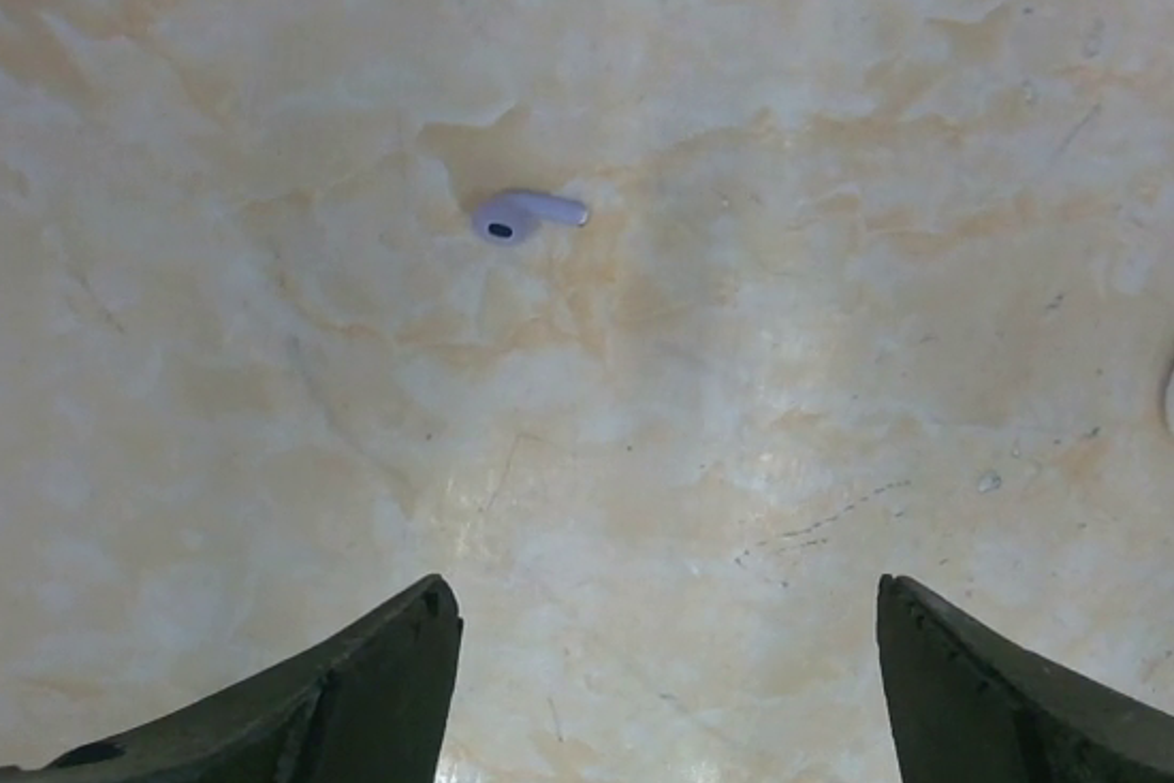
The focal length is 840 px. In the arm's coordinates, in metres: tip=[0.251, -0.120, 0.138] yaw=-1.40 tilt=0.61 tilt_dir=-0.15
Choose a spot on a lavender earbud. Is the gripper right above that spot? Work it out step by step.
Lavender earbud: at (509, 216)
Spot straight below the gripper: (591, 437)
Error right in the image ≈ -0.022 m
Error up in the image ≈ 0.068 m
Image right, in the arm's axes = (cos(yaw), sin(yaw)) = (cos(-1.40), sin(-1.40)) = (0.170, -0.985)
Image up, in the arm's axes = (-sin(yaw), cos(yaw)) = (0.985, 0.170)
Move = error right × image right + error up × image up = -0.022 × (0.170, -0.985) + 0.068 × (0.985, 0.170) = (0.063, 0.033) m
New position = tip + move = (0.251, -0.120) + (0.063, 0.033) = (0.314, -0.087) m
Distance to move = √(0.063² + 0.033²) = 0.071 m
Lined up (within 0.02 m)? 0.071 ≥ 0.02, so no
